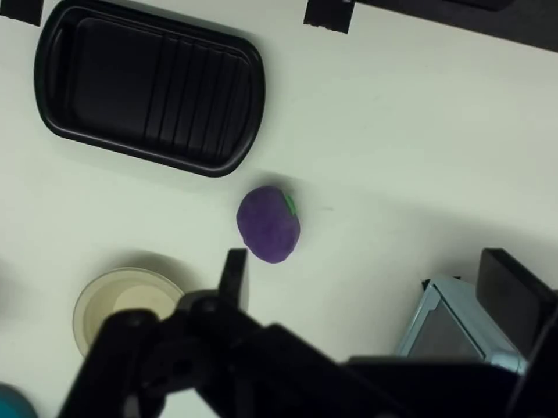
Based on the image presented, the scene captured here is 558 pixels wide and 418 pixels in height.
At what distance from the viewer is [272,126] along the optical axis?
490 mm

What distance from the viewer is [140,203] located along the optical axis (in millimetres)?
522

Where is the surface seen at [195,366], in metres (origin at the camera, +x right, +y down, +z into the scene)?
(-0.023, 0.043, 0.116)

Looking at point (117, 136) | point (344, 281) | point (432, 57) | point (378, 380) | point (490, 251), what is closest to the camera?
point (378, 380)

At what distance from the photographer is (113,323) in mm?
106

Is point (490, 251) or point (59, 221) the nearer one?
point (490, 251)

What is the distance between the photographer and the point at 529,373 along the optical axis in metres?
0.083

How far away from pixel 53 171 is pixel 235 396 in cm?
50.5

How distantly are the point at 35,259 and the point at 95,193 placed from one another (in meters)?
0.124

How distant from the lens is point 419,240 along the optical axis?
1.666 ft

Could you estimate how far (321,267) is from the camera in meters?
0.524

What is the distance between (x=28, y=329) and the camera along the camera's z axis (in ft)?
1.870

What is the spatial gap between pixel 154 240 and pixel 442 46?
0.399 metres

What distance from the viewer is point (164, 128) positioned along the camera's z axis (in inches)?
19.55

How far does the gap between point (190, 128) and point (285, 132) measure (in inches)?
4.32

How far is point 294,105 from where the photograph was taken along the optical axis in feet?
1.584

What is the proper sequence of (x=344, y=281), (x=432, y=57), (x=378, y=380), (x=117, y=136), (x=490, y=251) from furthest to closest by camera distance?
1. (x=344, y=281)
2. (x=117, y=136)
3. (x=432, y=57)
4. (x=490, y=251)
5. (x=378, y=380)

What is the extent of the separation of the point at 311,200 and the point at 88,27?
318mm

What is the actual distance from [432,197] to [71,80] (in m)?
0.437

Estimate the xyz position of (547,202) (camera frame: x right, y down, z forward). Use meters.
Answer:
(0.307, -0.007, 0.488)

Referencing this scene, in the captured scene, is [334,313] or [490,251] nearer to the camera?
[490,251]

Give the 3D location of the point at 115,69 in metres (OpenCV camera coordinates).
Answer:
(-0.185, -0.159, 0.483)

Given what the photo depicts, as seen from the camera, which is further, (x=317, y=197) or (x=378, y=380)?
(x=317, y=197)
